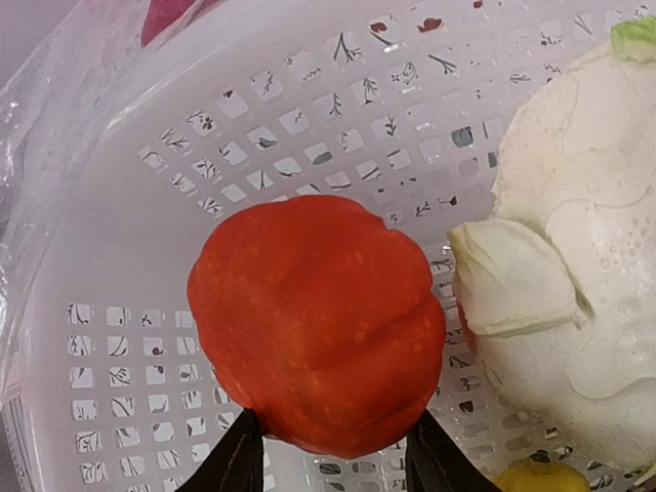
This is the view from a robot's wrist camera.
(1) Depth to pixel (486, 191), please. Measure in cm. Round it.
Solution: approx. 14 cm
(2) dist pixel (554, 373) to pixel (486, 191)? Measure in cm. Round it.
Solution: approx. 9 cm
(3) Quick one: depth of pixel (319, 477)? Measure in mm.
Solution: approx. 136 mm
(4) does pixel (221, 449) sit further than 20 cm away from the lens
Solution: no
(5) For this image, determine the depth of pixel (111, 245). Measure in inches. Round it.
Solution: approx. 4 in
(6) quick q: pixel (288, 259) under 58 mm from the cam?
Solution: no
